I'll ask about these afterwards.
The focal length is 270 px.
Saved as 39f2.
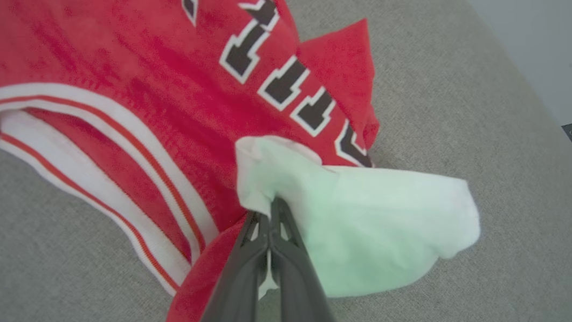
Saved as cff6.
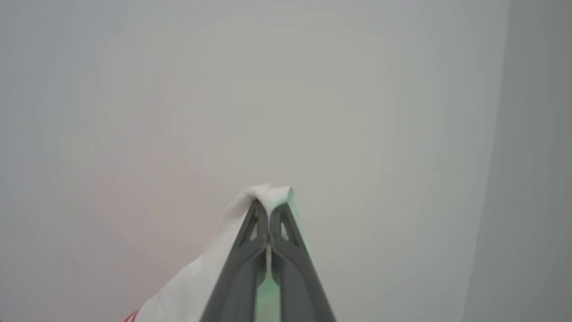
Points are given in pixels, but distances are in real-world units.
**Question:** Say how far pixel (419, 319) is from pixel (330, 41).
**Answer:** 36.1 centimetres

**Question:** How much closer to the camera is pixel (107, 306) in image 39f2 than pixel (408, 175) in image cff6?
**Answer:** 19.8 centimetres

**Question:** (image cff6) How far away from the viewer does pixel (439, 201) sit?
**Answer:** 34.7 centimetres

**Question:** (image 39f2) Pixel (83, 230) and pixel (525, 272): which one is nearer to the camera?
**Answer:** Pixel (83, 230)

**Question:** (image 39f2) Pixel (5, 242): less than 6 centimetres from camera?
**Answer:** No

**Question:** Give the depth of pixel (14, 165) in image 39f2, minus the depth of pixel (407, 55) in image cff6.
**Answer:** -21.1 centimetres

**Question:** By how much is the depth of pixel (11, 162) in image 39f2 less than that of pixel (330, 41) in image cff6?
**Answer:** 20.4 centimetres

